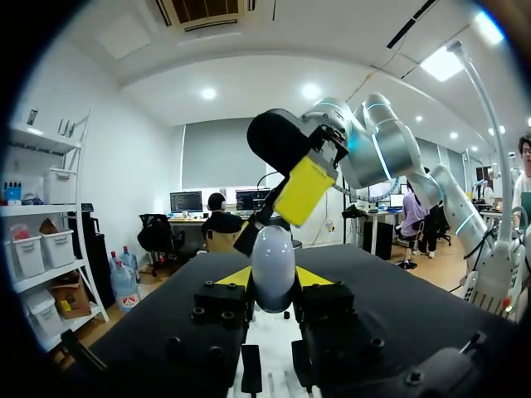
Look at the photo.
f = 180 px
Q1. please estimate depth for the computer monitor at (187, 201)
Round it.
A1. It's roughly 101 inches from the lens.

